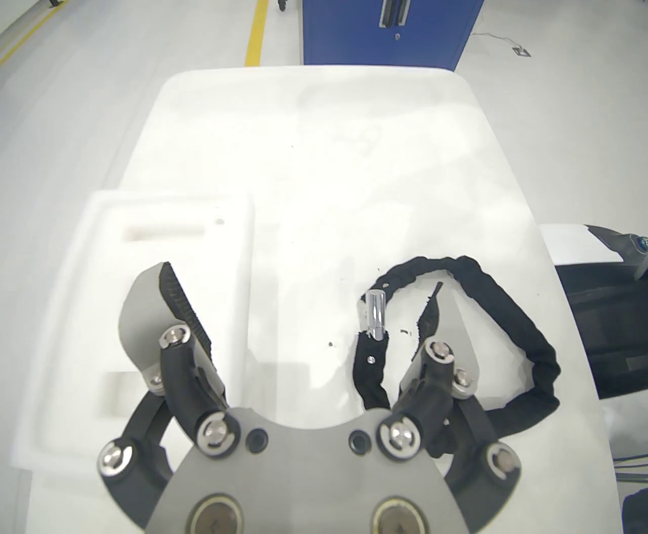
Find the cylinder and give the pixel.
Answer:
[375, 314]
